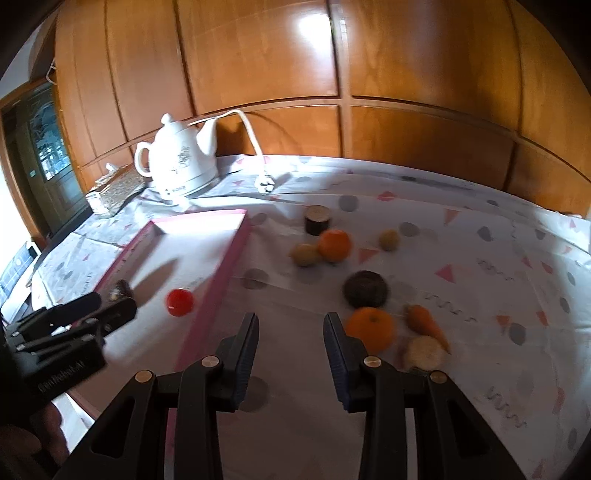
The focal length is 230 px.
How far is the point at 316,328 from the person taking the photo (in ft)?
0.64

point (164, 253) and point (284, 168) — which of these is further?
point (284, 168)

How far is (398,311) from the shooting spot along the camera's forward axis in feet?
0.65

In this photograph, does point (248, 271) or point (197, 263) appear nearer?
point (248, 271)

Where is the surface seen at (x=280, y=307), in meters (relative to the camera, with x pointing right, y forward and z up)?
(-0.010, 0.215, -0.048)

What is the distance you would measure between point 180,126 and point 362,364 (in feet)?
1.66

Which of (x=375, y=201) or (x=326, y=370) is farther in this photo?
(x=375, y=201)

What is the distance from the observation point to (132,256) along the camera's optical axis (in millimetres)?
293

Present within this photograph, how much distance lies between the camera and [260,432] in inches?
5.07

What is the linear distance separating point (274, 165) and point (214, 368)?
0.46 metres

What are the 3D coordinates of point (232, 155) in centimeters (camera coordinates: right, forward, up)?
(-14.6, 51.4, 25.5)

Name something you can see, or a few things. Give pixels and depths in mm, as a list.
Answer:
- tablecloth (462,236): 262 mm
- carrot (424,320): 172 mm
- pale cut stump (423,351): 144 mm
- dark cut cylinder (317,220): 280 mm
- smaller orange (334,244): 241 mm
- yellowish fruit (304,254): 247 mm

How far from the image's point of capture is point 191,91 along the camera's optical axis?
436 mm

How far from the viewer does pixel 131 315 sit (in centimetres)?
14.1

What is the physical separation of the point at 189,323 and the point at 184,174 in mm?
330

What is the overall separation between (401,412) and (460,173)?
1.613 ft

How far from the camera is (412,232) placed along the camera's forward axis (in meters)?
0.28

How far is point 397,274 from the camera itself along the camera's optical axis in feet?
0.77
